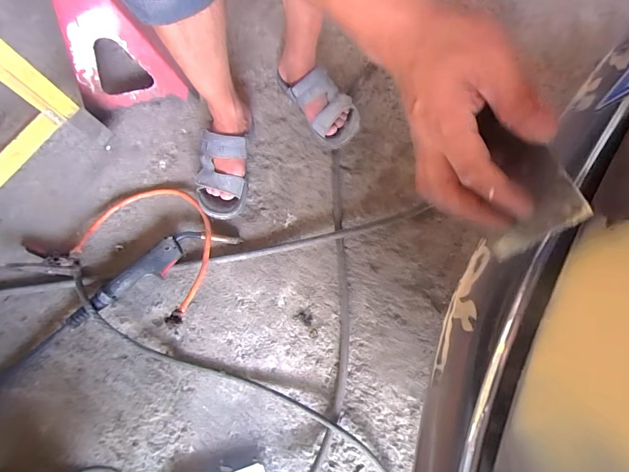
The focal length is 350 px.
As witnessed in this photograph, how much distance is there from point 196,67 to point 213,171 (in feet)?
0.644

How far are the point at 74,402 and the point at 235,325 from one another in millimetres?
322

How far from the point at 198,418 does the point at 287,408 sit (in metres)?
0.165

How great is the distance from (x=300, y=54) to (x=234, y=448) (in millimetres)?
761

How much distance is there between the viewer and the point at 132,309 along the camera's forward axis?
0.694 m

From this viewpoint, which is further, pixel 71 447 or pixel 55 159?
pixel 55 159

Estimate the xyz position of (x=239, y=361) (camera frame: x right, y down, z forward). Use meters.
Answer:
(-0.144, 0.241, 0.662)

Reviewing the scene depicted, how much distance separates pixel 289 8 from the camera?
64.4cm

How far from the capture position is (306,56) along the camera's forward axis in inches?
27.35

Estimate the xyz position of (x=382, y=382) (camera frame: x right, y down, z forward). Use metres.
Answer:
(0.129, 0.277, 0.653)

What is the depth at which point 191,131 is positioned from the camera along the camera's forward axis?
0.776m

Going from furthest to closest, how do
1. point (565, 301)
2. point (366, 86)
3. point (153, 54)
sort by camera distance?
point (366, 86) > point (153, 54) > point (565, 301)

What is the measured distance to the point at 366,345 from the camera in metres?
0.666

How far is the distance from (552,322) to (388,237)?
0.507 meters

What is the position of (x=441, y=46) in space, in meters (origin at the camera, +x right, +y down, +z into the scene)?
(0.077, -0.115, 0.210)

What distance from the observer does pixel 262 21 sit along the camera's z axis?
867 millimetres

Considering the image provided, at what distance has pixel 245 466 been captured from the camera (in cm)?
61.1

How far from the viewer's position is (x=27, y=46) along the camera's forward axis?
839mm

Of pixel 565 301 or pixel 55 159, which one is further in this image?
pixel 55 159

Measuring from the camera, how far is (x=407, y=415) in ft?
2.099

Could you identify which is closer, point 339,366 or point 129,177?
point 339,366

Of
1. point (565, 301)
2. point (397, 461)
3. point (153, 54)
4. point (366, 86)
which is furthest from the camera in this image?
point (366, 86)

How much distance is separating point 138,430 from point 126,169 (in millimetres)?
526
